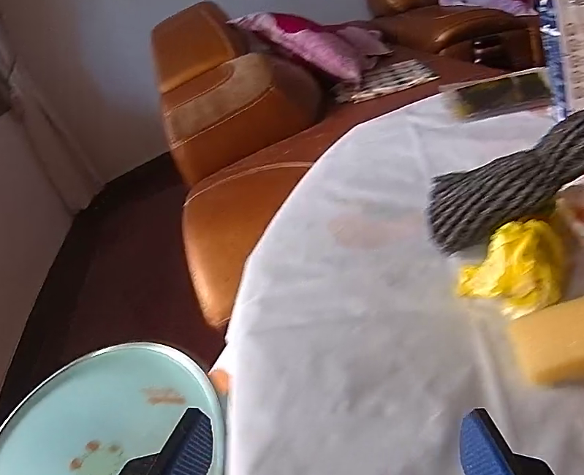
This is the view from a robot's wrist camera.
**Question:** I need to know which of the surface at (427, 204) and the surface at (215, 173) is farther from the camera.
**Answer:** surface at (215, 173)

**Question:** How much distance separates the camera from the surface at (184, 354) (metres)? Round it.
**Answer:** 0.3

**Question:** Find the real distance, not the image one, between the surface at (76, 71) and the surface at (43, 111). In metres, please. Round it.
**Answer:** 0.3

**Question:** Which of the surface at (157, 117) and the surface at (43, 111) is at the greater distance from the camera?
**Answer:** surface at (157, 117)

**Question:** how far is it the surface at (184, 354) to the surface at (427, 204)
In metres, please. Round it.
**Answer:** 0.2

**Question:** For this image, determine the depth of the surface at (76, 71). In metres, please. Round it.
**Answer:** 2.3

**Question:** depth from camera for the surface at (411, 15)
In metres, please. Round it.
**Answer:** 2.0

